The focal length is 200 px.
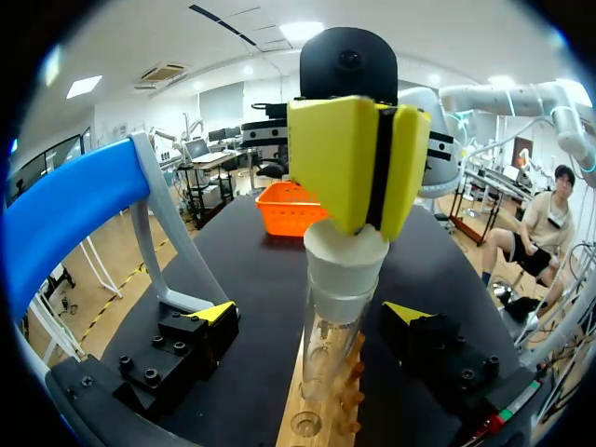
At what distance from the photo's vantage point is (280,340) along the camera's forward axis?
0.774 ft

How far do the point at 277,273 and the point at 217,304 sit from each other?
136 millimetres

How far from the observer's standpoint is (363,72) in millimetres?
91

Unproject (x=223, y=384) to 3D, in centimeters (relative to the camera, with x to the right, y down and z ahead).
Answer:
(-10.1, 18.4, 17.2)

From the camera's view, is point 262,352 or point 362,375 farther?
point 262,352

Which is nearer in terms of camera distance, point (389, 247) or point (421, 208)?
point (389, 247)

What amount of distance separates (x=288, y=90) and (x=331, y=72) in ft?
17.822

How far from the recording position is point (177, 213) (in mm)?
182

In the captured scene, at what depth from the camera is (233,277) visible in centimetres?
34.1

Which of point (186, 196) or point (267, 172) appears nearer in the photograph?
point (267, 172)

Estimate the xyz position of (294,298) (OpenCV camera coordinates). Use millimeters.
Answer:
(-20, 104, 301)

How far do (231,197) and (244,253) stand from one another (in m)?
2.404

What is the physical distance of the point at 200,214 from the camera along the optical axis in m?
2.149

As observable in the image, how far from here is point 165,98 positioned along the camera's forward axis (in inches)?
129.03

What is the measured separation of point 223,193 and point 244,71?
332.1cm

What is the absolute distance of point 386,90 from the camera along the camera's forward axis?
9.6 centimetres

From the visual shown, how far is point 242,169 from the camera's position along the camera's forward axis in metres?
4.426
